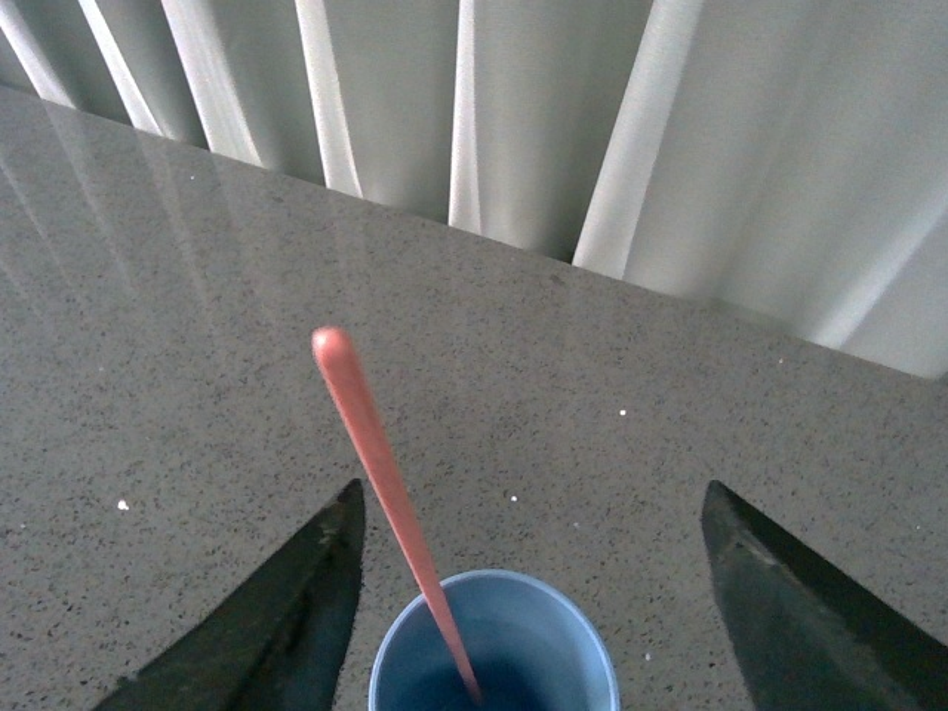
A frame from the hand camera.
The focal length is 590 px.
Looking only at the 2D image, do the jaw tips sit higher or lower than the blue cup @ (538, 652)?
higher
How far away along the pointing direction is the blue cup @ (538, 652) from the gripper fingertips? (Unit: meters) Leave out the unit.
0.062
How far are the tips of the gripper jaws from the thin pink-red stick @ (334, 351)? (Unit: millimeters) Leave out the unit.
46
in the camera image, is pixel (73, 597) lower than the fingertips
yes
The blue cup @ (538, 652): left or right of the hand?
right
